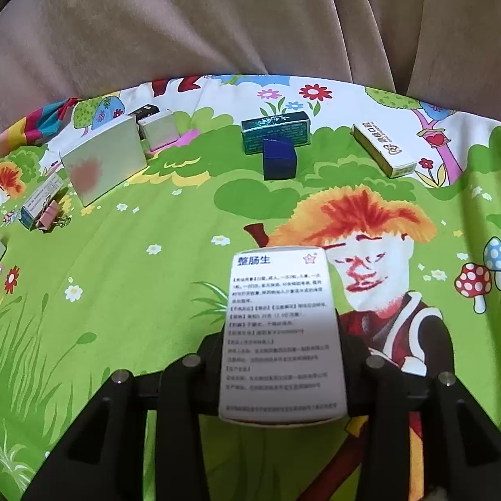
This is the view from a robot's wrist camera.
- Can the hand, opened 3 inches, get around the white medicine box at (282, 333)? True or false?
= True.
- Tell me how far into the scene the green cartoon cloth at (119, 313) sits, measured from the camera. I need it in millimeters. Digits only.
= 126
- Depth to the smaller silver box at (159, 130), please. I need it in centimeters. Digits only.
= 25.3
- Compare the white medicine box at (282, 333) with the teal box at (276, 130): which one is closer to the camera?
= white medicine box
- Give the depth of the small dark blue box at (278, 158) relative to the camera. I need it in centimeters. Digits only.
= 19.6
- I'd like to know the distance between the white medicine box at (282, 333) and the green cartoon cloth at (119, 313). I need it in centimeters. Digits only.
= 11.2
